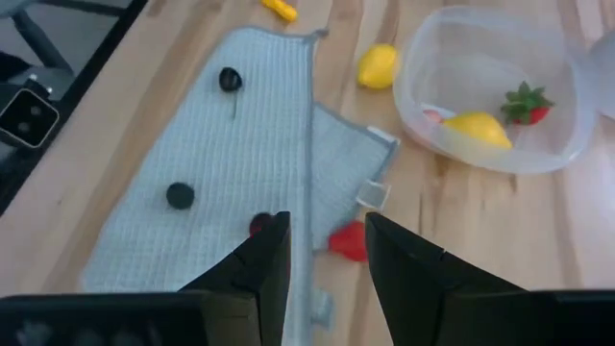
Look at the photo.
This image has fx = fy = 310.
### Depth reading at the strawberry located at (526, 102)?
A) 578 mm
B) 286 mm
C) 141 mm
D) 1168 mm
B

### Let me check the distance from the strawberry located at (526, 102) to the point at (331, 91).
A) 184 mm
B) 107 mm
A

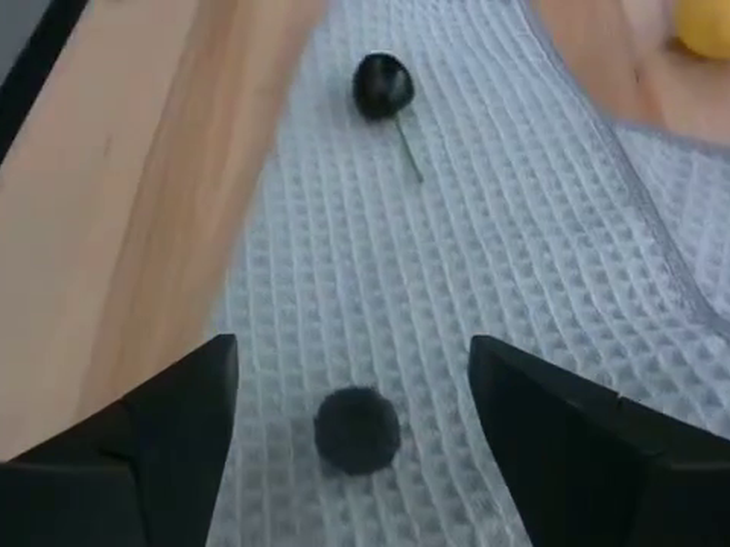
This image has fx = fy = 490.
### Depth reading at the point at (294, 512)?
A) 255 mm
B) 56 mm
C) 544 mm
D) 120 mm
D

### Let me check the distance from the point at (650, 442) to the point at (376, 376).
A) 83 mm
B) 52 mm
C) 33 mm
A

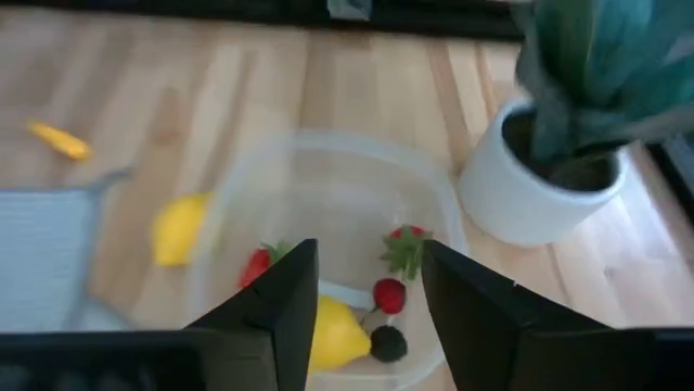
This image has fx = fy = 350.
### Depth reading at the small red berry located at (387, 293)?
A) 457 mm
B) 229 mm
C) 115 mm
B

### Let me check the distance from the yellow lemon located at (330, 332) to the small red berry located at (387, 293).
A) 51 mm
B) 25 mm
A

